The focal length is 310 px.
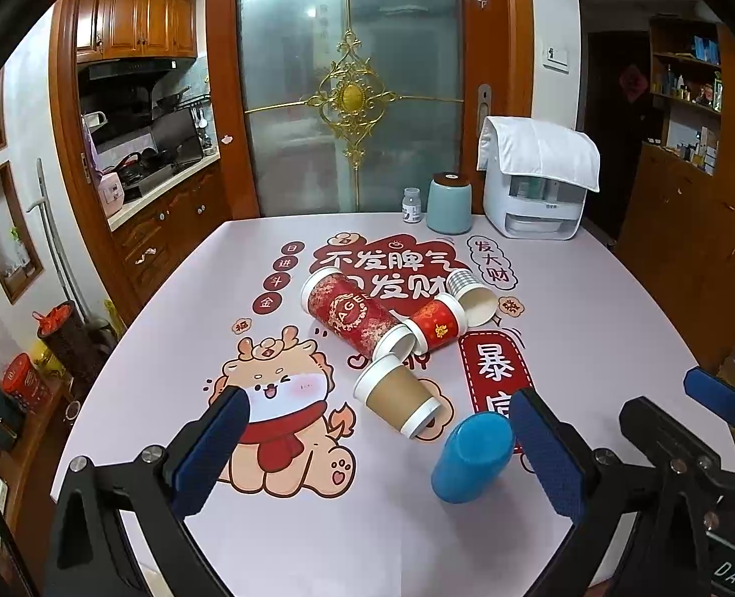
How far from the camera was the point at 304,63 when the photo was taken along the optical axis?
0.62 m

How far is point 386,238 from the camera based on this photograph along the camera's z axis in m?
0.72

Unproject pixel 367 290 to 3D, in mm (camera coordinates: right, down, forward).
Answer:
(0, -15, 561)

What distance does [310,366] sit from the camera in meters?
0.42

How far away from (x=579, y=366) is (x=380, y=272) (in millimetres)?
404

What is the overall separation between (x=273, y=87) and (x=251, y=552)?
95.7 cm

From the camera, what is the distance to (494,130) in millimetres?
573

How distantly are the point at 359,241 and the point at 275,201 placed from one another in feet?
1.17

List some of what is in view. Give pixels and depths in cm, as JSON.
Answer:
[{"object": "pink printed table", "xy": [602, 313], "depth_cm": 47.5}, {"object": "blue cup", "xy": [472, 456], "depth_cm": 21.4}, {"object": "teal canister", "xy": [449, 203], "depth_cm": 67.7}]

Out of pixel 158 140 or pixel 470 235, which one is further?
pixel 158 140

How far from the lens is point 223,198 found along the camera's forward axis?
212.8 centimetres

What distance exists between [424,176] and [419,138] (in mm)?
116

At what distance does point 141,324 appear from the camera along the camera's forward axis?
1.656 ft

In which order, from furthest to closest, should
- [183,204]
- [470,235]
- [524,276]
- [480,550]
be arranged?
[183,204] → [470,235] → [524,276] → [480,550]

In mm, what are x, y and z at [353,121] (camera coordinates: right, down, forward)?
(-40, -477, 730)

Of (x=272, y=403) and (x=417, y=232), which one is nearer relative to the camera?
(x=272, y=403)

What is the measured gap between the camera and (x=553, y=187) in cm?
62.1

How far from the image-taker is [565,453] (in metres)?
0.07
